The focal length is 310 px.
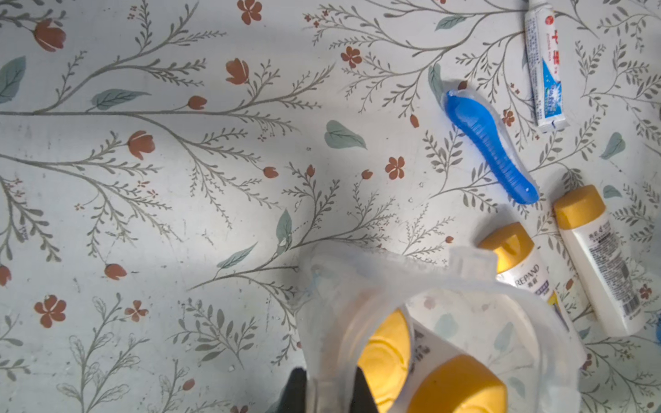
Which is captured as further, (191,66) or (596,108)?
(596,108)

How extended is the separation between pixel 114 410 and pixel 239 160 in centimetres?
16.3

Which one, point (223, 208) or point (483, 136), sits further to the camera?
point (483, 136)

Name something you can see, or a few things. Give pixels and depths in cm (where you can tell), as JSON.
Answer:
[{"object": "open clear jar", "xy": [421, 270]}, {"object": "blue toothbrush", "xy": [491, 152], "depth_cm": 23.7}, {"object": "toothpaste tube", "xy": [544, 61], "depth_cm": 24.7}]

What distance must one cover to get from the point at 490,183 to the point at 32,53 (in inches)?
12.40

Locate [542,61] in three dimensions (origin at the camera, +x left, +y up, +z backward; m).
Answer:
(-0.166, 0.107, -0.247)

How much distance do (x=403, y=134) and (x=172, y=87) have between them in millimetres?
159

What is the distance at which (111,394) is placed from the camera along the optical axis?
0.183 meters

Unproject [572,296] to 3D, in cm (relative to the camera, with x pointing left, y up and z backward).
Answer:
(-21.2, -7.4, -27.4)

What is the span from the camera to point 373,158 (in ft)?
0.737

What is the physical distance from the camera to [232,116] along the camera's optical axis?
200 millimetres

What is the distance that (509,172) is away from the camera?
0.783 feet

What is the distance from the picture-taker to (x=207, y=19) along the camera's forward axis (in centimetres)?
19.5

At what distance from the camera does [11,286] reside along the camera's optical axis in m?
0.170

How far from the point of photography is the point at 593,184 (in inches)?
10.98

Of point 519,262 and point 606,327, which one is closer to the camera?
point 519,262

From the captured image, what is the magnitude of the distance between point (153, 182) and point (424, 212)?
189mm

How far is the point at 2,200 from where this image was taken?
0.168 metres
